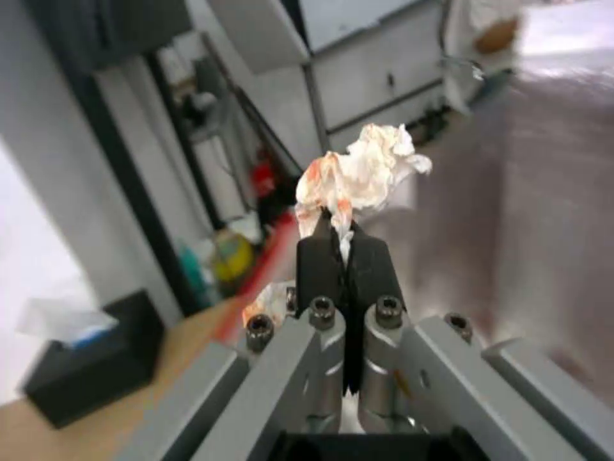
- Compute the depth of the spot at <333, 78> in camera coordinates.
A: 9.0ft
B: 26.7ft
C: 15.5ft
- A
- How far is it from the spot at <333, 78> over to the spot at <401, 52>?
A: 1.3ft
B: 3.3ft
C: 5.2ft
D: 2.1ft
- D
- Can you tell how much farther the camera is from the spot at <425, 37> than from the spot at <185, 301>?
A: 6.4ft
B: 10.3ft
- A
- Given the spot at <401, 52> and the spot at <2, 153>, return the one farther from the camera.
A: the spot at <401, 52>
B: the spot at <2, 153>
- A
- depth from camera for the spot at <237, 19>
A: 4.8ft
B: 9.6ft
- A
